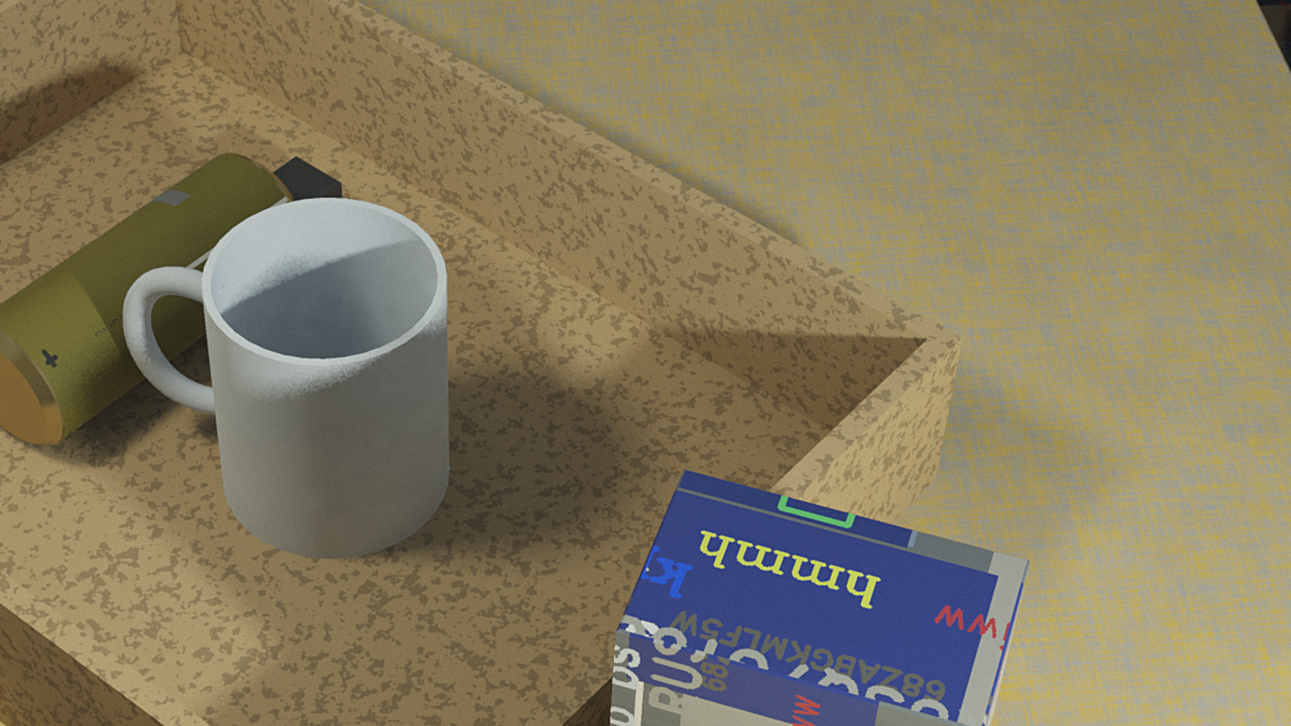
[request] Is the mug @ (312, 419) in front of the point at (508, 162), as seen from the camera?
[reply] Yes.
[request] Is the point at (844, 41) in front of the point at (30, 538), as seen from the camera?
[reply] No.
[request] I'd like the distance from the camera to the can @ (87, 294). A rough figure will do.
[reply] 92 cm.
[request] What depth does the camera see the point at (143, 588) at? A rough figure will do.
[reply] 89 cm.
